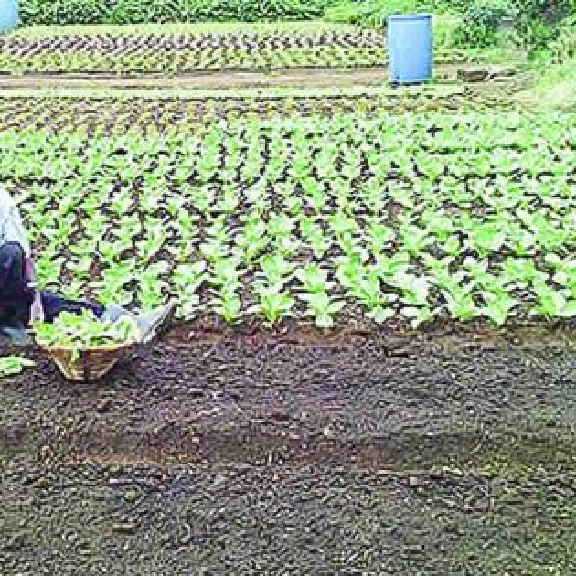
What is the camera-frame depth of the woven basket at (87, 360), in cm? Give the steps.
Edge pixels: (40, 347), (133, 345)
Real span parallel to the image plane: about 39.3 cm
Apparent span = sqrt((133 - 40)^2 + (347 - 345)^2) = 93 px
Focal length: about 1320 px
Distance from the camera = focal length * real span / apparent span = 1320 * 39.3 / 93 = 557.8 cm
